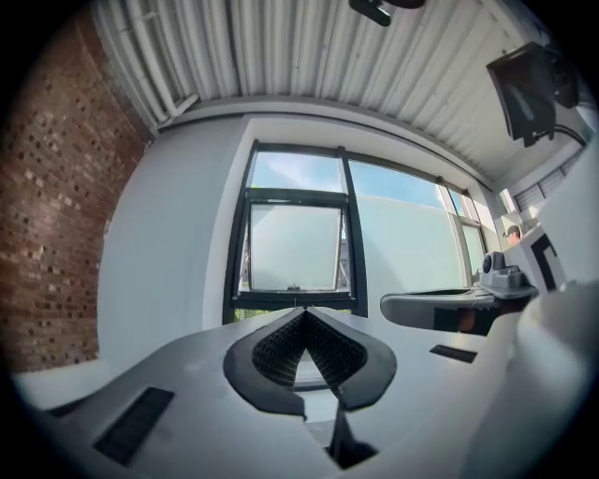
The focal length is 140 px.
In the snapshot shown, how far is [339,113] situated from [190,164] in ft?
4.66

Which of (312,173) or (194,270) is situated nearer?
(194,270)

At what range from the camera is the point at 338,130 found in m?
1.21

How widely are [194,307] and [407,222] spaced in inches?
74.78

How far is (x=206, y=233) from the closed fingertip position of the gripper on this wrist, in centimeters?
79.3

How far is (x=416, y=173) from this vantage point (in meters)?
1.57

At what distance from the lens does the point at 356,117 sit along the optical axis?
113.0 cm

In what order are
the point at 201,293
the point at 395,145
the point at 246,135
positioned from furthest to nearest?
the point at 395,145 → the point at 246,135 → the point at 201,293

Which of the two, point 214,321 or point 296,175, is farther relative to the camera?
point 296,175

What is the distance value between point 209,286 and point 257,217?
718mm

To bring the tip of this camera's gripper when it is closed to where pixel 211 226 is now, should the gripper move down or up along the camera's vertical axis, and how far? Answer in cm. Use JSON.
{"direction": "up", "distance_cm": 11.9}

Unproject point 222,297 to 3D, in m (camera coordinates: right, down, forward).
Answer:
(-0.520, 0.380, 0.809)

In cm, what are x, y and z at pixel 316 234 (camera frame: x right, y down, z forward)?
(13.0, -3.9, 128.0)

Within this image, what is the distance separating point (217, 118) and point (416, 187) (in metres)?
2.48

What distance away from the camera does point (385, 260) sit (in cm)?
114.9

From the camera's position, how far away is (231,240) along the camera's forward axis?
0.95m

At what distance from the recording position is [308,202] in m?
1.16

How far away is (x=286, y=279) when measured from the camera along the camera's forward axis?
4.206 ft

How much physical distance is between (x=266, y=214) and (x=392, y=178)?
1.55 meters

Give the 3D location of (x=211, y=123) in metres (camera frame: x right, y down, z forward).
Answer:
(-0.895, -1.137, 1.027)

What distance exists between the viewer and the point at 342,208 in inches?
47.57

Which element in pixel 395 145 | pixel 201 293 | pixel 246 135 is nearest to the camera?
pixel 201 293

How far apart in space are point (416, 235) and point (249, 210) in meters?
1.69

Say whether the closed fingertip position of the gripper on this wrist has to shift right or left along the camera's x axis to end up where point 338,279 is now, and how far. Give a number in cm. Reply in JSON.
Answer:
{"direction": "right", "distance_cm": 32.4}

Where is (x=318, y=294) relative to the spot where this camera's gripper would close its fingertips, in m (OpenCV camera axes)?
(0.103, 0.329, 0.820)

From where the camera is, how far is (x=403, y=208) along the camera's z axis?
4.481 ft

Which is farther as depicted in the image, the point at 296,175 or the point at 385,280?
the point at 296,175
